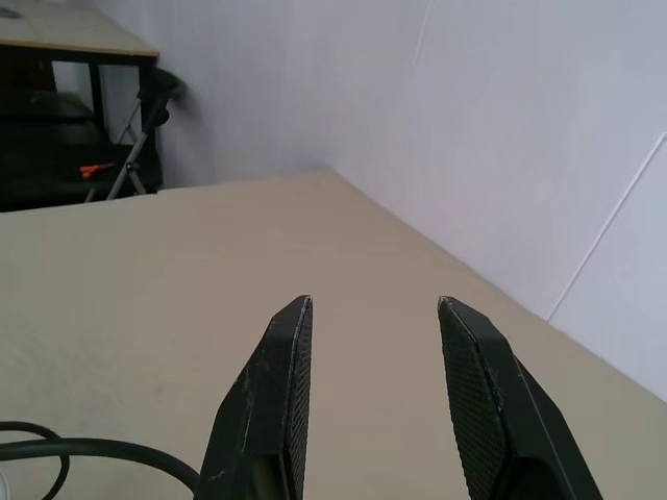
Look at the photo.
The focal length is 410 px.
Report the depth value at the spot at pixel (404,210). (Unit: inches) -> Around 30.2 in
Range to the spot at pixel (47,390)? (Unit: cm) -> Around 34.8 cm
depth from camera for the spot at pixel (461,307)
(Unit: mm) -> Around 92 mm
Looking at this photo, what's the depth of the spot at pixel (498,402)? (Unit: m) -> Around 0.068 m
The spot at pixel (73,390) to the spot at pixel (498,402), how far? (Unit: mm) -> Around 391 mm
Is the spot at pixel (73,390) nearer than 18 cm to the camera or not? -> Nope
